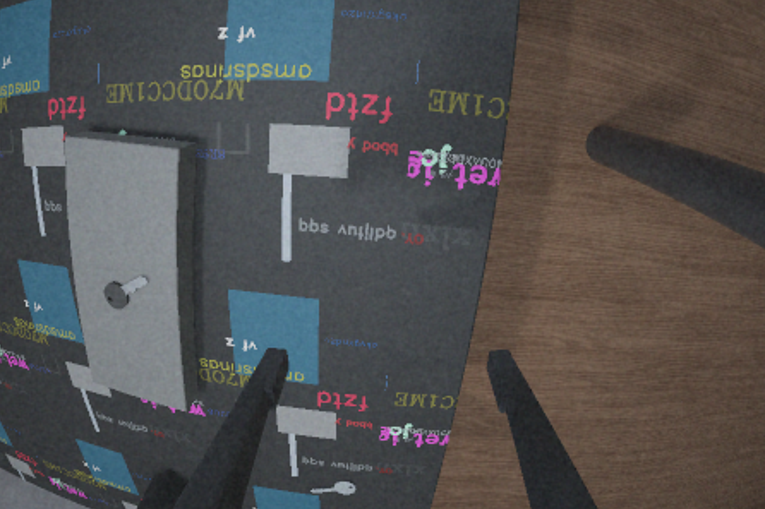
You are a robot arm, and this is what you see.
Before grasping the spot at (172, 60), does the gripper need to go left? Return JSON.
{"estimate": true}
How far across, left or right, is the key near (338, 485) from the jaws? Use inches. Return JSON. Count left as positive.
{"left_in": 2}
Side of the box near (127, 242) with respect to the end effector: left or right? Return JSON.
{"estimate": "left"}
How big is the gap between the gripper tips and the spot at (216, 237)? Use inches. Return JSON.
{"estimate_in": 7}
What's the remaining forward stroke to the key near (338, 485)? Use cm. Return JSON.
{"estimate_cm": 14}
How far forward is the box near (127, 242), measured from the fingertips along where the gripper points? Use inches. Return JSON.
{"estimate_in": 5}
